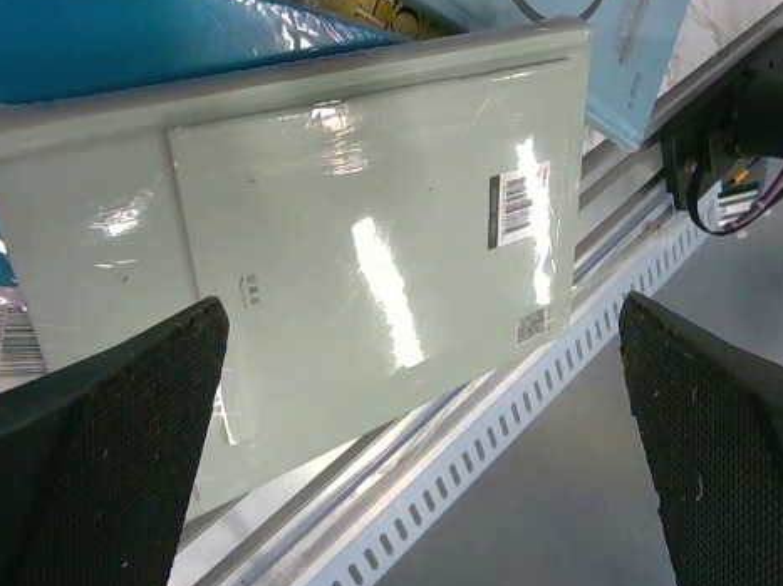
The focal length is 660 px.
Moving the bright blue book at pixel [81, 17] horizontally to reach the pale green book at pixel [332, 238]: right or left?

right

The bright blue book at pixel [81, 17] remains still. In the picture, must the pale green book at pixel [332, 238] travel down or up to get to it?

up

